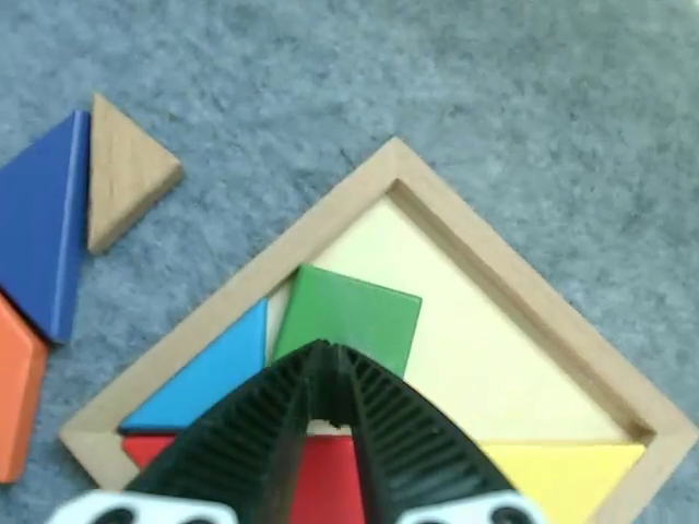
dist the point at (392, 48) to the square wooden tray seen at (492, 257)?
The distance separating the point at (392, 48) and the square wooden tray seen at (492, 257) is roughly 75mm.
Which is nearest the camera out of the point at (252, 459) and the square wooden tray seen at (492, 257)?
Of the point at (252, 459) and the square wooden tray seen at (492, 257), nearest the camera position is the point at (252, 459).
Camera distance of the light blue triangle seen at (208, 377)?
From the look of it, the light blue triangle seen at (208, 377) is 126mm from the camera.
